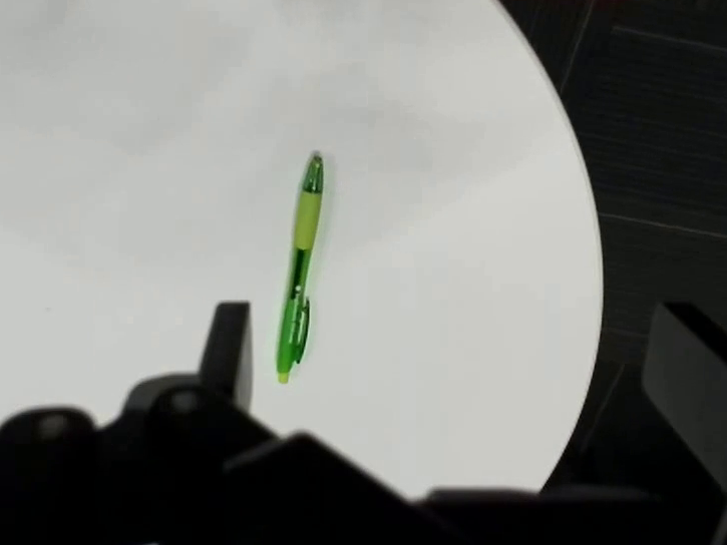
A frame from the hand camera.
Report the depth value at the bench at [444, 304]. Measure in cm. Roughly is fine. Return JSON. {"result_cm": 41}
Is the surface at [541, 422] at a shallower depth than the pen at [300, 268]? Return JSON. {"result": false}
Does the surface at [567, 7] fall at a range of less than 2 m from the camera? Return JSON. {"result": true}
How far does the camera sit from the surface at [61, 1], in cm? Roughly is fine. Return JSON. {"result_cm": 31}
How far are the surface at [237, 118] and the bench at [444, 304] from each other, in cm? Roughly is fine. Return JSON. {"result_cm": 15}
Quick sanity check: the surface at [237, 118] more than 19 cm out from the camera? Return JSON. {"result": true}
